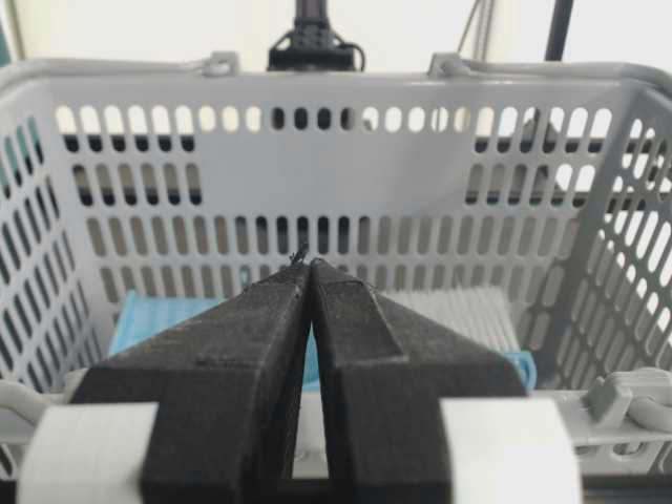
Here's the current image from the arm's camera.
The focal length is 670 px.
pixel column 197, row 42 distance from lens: 109 cm
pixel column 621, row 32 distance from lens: 122 cm
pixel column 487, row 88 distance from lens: 41 cm
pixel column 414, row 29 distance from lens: 108 cm
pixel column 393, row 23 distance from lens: 107 cm
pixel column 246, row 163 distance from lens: 44 cm
